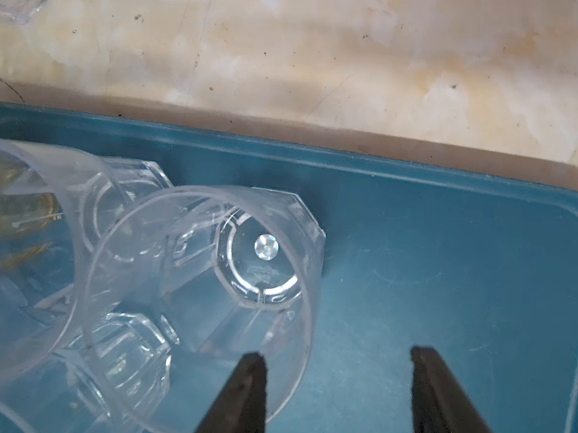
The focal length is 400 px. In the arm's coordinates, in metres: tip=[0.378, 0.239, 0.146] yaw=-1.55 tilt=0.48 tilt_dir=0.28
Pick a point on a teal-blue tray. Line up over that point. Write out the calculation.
Teal-blue tray: pixel (472, 253)
Where the gripper would land: (366, 259)
Gap right in the picture: about 0.056 m
Gap up in the picture: about 0.005 m
Picture right, in the arm's axes = (cos(yaw), sin(yaw)) = (cos(-1.55), sin(-1.55)) = (0.021, -1.000)
Picture up, in the arm's axes = (-sin(yaw), cos(yaw)) = (1.000, 0.021)
Move = gap right * picture right + gap up * picture up = 0.056 * (0.021, -1.000) + 0.005 * (1.000, 0.021) = (0.006, -0.056) m
Target = tip + move = (0.378, 0.239) + (0.006, -0.056) = (0.384, 0.183) m
Length of the move = sqrt(0.006^2 + (-0.056)^2) = 0.056 m
Already lined up (within 0.02 m)? 0.056 >= 0.02, so no
